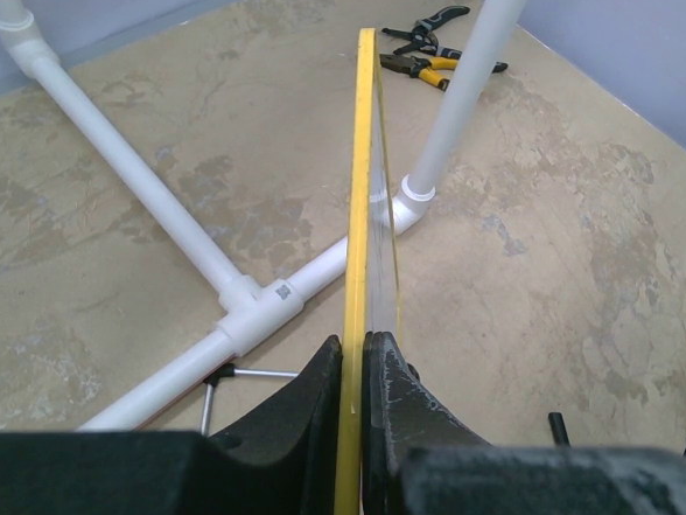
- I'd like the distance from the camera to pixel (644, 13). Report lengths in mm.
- 656 millimetres or so.
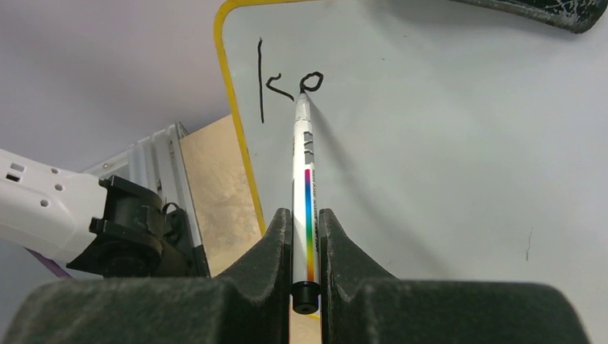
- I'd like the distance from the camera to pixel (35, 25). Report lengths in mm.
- 453 millimetres or so.
